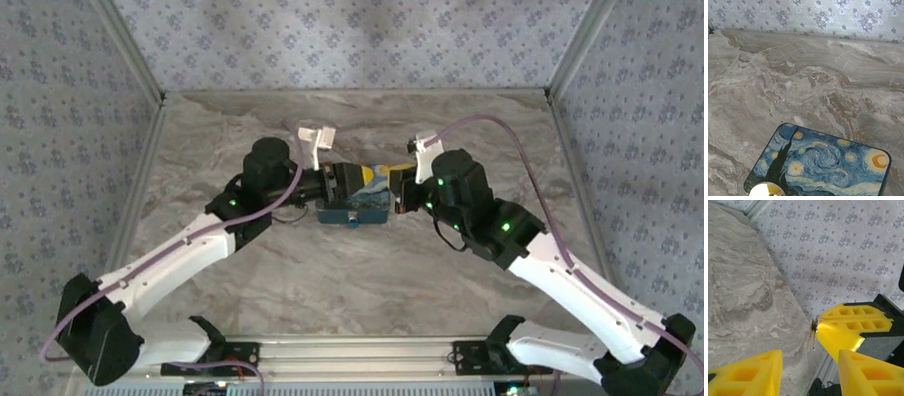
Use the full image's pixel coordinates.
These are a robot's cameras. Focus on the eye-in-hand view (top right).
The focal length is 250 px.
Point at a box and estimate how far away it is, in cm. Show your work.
Position in the image: (827, 175)
Opposite edges: (762, 153), (882, 194)
Size in the image = sqrt((882 - 762)**2 + (194 - 153)**2) = 127 px
Actual size ~ 17.3 cm
Distance from the camera = focal length * actual size / size in the image = 250 * 17.3 / 127 = 34.1 cm
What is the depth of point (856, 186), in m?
0.31
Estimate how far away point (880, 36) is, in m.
0.58
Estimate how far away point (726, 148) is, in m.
0.50
